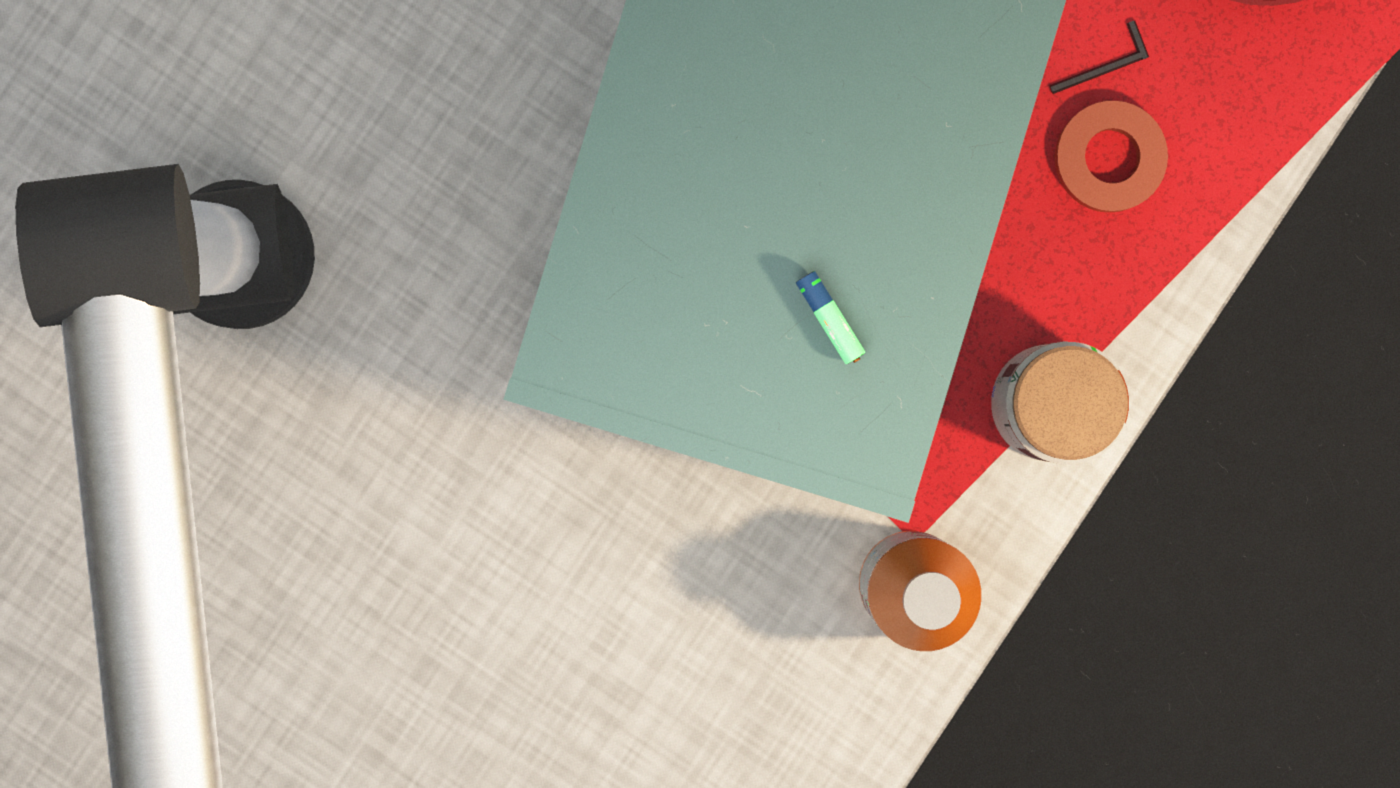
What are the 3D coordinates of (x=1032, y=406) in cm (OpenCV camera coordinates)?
(18.1, 0.7, 205.3)

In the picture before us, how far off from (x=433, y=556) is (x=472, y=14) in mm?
316

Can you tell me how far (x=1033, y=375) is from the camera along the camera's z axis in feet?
6.74

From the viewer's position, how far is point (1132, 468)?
307.2 cm

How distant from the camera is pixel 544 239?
2.19 metres

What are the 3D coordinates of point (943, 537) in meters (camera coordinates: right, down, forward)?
(0.142, 0.083, 2.188)

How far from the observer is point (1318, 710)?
3071 mm

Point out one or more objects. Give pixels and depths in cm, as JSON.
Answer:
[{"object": "jar", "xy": [1060, 402], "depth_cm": 205.3}, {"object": "battery", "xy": [830, 318], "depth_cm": 170.3}]

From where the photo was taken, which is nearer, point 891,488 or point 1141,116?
point 891,488

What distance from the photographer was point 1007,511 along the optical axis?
2.19 meters

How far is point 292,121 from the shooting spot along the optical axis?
2189 millimetres

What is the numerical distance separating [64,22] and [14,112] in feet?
0.20

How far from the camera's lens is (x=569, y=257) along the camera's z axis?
1.71 meters

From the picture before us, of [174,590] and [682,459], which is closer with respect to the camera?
[174,590]

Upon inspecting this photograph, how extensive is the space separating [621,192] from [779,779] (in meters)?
0.58

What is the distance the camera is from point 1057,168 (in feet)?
7.14

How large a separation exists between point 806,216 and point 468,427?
51.9 centimetres

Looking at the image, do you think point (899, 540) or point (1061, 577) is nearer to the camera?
point (899, 540)
